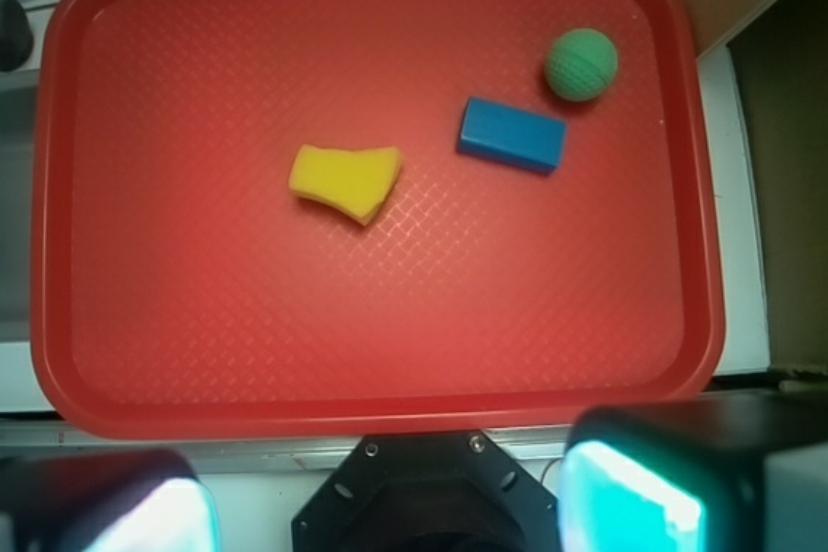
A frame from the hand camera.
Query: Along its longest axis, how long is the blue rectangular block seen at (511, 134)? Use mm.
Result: 61 millimetres
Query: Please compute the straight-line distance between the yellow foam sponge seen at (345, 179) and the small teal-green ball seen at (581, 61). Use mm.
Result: 152 millimetres
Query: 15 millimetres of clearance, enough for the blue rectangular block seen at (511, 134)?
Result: no
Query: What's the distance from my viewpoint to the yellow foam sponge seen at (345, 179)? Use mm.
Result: 270 millimetres
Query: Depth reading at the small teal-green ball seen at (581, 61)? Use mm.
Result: 268 millimetres
